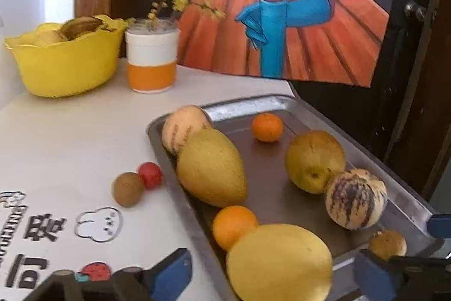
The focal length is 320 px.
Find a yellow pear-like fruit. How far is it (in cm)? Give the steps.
Location: (209, 170)
Edges: (177, 176), (242, 161)
Span in the image = √((242 − 177)² + (176 − 161)²) = 67 px
Actual span ≈ 5.4 cm
Distance = focal length × actual span ÷ span in the image = 320 × 5.4 ÷ 67 = 25.8 cm
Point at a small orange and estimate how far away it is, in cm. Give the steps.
Location: (233, 222)
Edges: (214, 238), (249, 209)
Span in the image = √((249 − 214)² + (238 − 209)²) = 45 px
Actual span ≈ 3.1 cm
Distance = focal length × actual span ÷ span in the image = 320 × 3.1 ÷ 45 = 22.0 cm
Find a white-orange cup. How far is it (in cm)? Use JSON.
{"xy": [152, 50], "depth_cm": 39.9}
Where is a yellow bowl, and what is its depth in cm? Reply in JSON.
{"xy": [57, 70], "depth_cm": 34.0}
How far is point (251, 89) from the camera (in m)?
0.504
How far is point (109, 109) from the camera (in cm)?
37.9
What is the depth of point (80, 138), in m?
0.313
